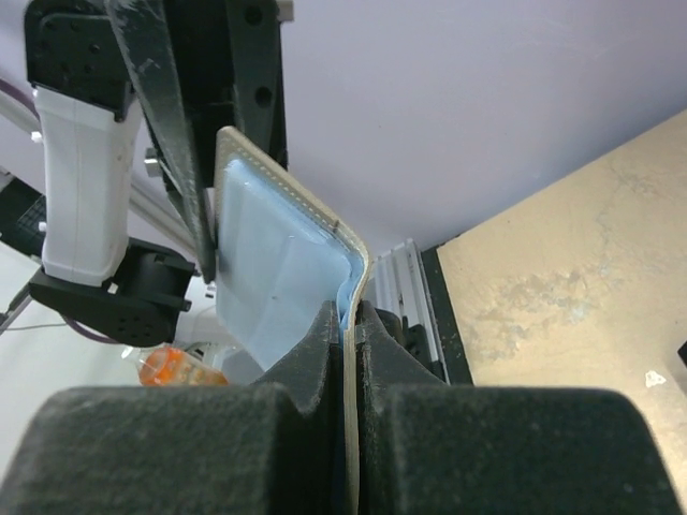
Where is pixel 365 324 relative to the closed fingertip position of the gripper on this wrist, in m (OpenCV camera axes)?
(0.005, 0.001, -0.034)

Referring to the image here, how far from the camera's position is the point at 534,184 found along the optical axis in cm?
68.9

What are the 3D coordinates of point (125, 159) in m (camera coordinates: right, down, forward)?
(-0.173, -0.080, 0.321)

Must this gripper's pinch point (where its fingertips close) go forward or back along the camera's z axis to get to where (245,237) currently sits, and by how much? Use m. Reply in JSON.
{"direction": "forward", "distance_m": 0.020}

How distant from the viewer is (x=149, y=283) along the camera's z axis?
41.3 centimetres

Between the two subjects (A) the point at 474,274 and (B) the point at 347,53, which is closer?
(B) the point at 347,53

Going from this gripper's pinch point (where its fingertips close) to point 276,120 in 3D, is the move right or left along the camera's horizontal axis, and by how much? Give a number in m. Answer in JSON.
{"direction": "left", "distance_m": 0.036}

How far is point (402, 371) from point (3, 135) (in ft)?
3.269

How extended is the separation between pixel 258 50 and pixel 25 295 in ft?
3.721

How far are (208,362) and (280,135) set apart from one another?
85.2 centimetres

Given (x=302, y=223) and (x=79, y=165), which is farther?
(x=79, y=165)

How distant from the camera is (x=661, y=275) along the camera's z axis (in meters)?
0.466

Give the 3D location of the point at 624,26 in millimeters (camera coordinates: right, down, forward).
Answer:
(355, -308, 540)

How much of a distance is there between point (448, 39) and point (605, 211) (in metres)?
0.311

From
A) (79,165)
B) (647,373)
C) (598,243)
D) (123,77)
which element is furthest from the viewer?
(598,243)

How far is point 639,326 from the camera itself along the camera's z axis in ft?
1.471

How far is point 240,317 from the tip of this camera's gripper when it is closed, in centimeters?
8.3

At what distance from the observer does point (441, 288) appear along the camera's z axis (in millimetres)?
673

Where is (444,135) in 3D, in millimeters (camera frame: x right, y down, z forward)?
(143, -193, 638)

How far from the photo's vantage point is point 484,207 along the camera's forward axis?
0.722m

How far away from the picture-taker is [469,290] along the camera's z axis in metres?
0.633

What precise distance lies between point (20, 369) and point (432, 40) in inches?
101.43

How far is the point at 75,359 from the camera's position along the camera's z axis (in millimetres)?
2311

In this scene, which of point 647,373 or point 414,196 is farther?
point 414,196

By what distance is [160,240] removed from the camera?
0.730 metres

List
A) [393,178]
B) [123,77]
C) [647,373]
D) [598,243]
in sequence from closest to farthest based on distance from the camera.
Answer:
[123,77] < [647,373] < [598,243] < [393,178]

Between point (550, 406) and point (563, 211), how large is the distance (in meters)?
0.650
